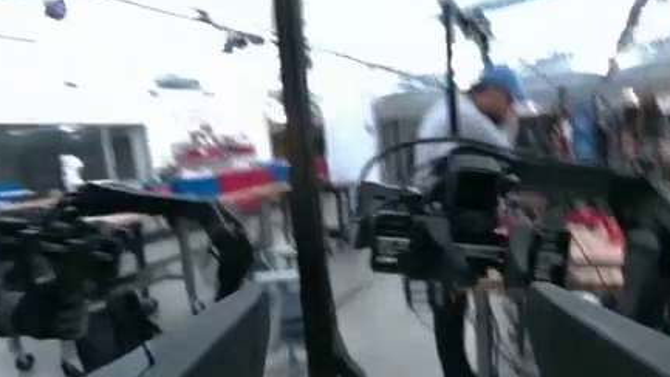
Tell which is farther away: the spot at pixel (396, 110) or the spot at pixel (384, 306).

spot at pixel (396, 110)

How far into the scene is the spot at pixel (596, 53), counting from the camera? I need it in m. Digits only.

4.80

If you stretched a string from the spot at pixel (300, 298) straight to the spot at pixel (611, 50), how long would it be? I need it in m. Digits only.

5.13

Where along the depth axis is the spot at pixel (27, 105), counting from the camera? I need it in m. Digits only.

4.47

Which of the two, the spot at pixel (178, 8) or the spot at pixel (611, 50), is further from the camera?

spot at pixel (611, 50)

